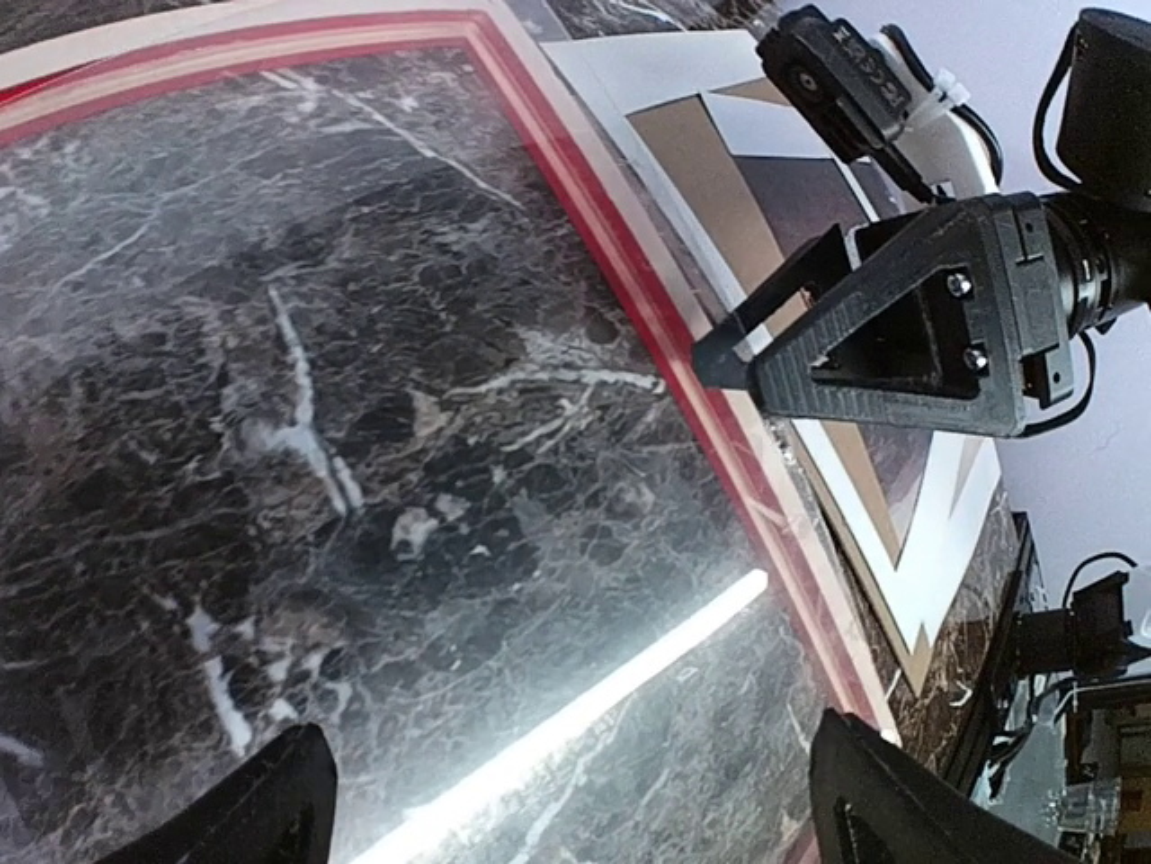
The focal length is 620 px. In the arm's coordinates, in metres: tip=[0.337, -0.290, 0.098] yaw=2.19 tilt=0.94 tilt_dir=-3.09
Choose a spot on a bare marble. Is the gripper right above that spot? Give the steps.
Bare marble: at (353, 467)
Where the gripper would land: (395, 711)
Error right in the picture ≈ -0.016 m
Error up in the picture ≈ 0.068 m
Picture right, in the arm's axes = (cos(yaw), sin(yaw)) = (cos(2.19), sin(2.19)) = (-0.580, 0.814)
Picture up, in the arm's axes = (-sin(yaw), cos(yaw)) = (-0.814, -0.580)
Move = error right · picture right + error up · picture up = -0.016 · (-0.580, 0.814) + 0.068 · (-0.814, -0.580) = (-0.046, -0.052) m
Goal = tip + move = (0.337, -0.290) + (-0.046, -0.052) = (0.291, -0.342) m
Distance to move = √((-0.046)² + (-0.052)²) = 0.069 m
Lined up (within 0.02 m)? 0.069 ≥ 0.02, so no
